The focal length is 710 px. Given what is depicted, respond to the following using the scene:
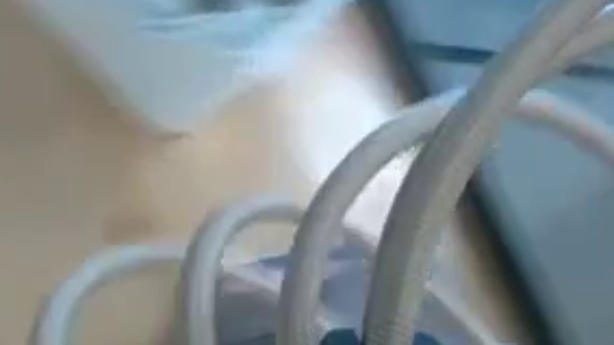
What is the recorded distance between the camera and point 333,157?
1.518 feet

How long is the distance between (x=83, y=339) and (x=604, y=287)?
6.910 feet

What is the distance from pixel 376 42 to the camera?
562 millimetres

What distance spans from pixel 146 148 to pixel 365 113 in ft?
0.576

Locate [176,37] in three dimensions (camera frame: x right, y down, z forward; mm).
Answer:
(-62, -64, 350)

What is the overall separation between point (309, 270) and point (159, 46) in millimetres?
249

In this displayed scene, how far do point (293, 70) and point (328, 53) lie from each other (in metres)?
0.044

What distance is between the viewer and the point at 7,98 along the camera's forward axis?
360 millimetres

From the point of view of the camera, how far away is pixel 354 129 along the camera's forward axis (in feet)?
1.604

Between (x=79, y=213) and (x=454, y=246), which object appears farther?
(x=454, y=246)

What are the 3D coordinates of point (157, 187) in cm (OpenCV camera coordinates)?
(-7.9, 0.9, 37.7)

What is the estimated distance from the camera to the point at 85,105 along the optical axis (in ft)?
1.256

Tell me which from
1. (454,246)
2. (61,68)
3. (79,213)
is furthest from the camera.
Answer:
(454,246)

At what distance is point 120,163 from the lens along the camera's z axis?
373 mm

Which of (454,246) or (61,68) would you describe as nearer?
(61,68)

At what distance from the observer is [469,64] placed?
2.462 meters

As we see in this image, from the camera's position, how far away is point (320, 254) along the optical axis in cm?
13.4

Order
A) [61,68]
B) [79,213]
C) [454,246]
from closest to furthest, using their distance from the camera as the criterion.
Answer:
[79,213], [61,68], [454,246]

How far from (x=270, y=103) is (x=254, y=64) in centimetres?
8.4

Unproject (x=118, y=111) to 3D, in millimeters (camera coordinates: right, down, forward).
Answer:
(-102, -32, 392)

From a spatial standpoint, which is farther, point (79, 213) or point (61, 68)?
point (61, 68)

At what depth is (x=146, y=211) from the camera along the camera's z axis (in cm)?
36.5

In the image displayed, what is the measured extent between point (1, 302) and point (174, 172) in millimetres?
119
